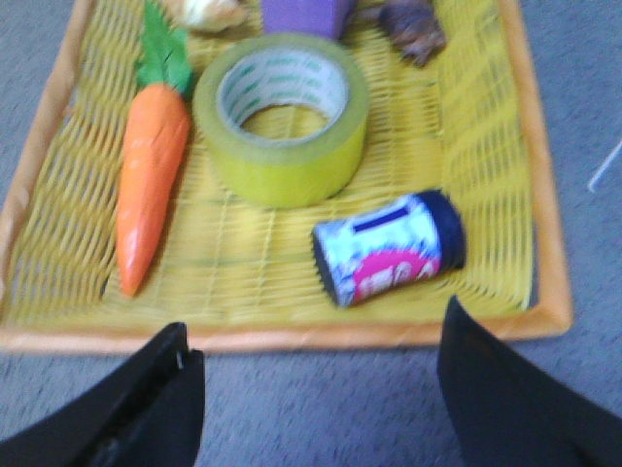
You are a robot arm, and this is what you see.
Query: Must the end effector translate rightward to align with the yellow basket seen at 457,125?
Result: Yes
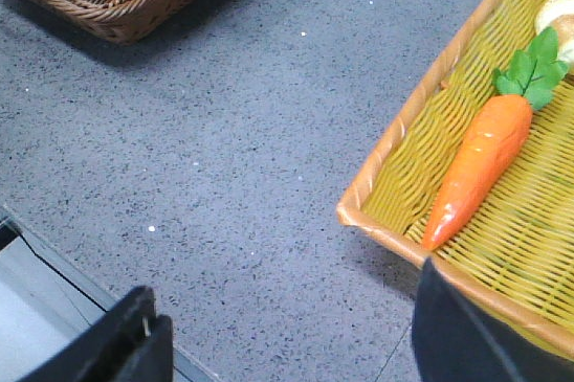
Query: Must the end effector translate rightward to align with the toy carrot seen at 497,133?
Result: Yes
